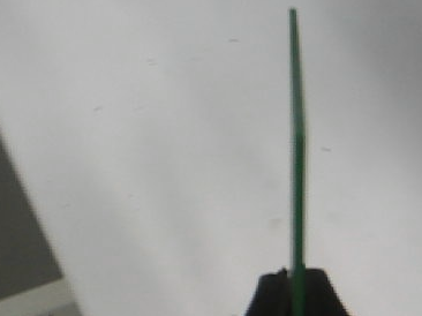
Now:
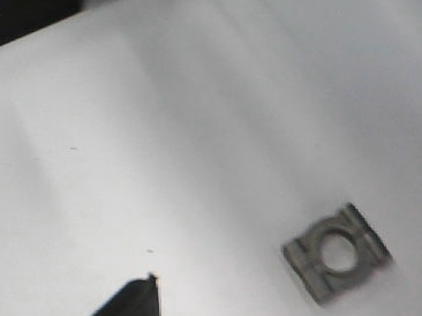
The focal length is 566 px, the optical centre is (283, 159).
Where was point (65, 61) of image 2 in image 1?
out of view
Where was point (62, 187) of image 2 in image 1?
[232, 81]
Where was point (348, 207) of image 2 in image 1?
out of view
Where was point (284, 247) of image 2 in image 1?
out of view
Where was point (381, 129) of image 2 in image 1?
out of view
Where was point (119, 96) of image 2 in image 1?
out of view
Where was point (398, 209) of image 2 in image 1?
out of view
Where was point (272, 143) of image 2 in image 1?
out of view
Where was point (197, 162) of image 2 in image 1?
[378, 32]
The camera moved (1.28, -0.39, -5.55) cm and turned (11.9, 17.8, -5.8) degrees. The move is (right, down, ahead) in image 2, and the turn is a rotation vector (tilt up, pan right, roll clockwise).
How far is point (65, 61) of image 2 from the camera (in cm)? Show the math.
In image 1: out of view, so can't triangulate
Depth ≈ 38.8 cm
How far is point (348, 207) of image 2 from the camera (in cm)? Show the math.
In image 1: out of view, so can't triangulate
Depth ≈ 34.3 cm
